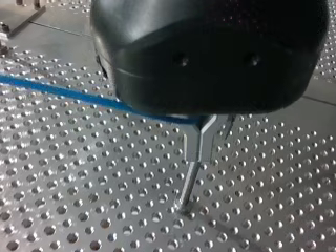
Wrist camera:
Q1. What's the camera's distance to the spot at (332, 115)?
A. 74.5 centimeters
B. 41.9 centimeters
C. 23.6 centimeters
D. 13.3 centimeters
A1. B.

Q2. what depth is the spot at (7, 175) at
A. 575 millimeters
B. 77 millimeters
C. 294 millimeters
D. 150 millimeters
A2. C.

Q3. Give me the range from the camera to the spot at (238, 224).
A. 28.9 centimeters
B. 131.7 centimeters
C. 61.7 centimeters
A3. A.

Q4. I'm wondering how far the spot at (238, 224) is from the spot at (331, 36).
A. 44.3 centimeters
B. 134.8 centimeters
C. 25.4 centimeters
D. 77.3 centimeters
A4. A.

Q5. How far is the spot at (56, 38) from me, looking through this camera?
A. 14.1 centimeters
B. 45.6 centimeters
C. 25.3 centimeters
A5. B.

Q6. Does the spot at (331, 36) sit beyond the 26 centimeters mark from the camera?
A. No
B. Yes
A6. B.

